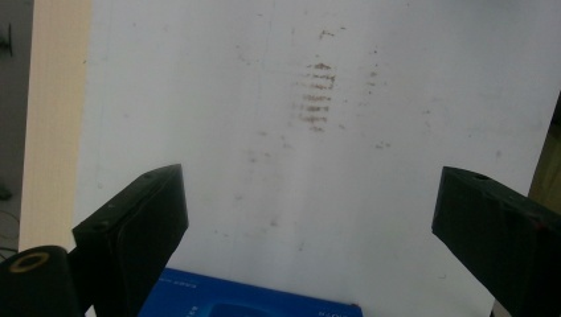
1. Find the distance between point (338, 169) and the camera.
I'd estimate 316mm.
2. Compute the depth difference, point (69, 184) minus point (163, 185).
Estimated 271mm.
3. Of the two, point (20, 62) and point (379, 173), which one is farther back?
Looks like point (20, 62).
4. How far back from the lens is point (373, 218)?
That's 320mm.
5. how far point (379, 173) from point (163, 185)
It's about 272mm.
6. What distance separates point (77, 33) from the camera?
About 323mm from the camera.
7. Distance of point (373, 218) relative to point (77, 33)?
Looks like 394mm.
